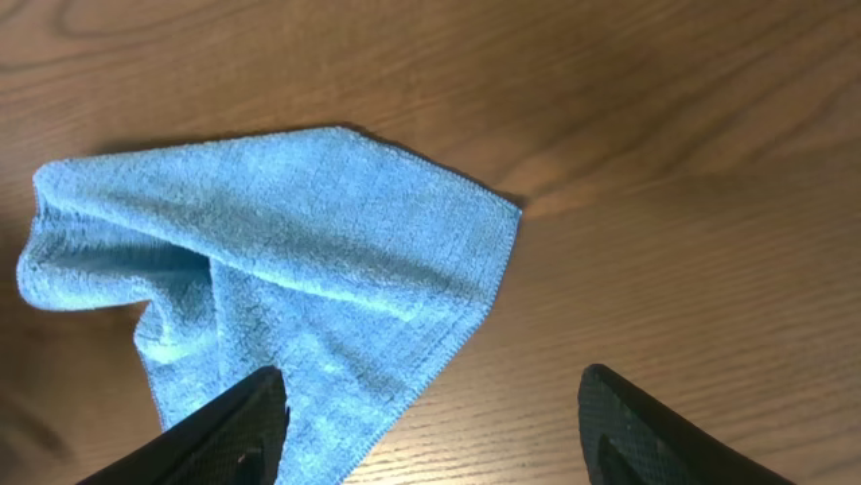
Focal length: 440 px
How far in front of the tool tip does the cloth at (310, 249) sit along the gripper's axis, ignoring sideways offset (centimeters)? 16.5 cm
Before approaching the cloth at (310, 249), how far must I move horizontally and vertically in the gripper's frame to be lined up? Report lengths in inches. 2.8 in to the left; 1.7 in down
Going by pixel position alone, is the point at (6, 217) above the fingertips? yes
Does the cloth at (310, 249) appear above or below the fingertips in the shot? above
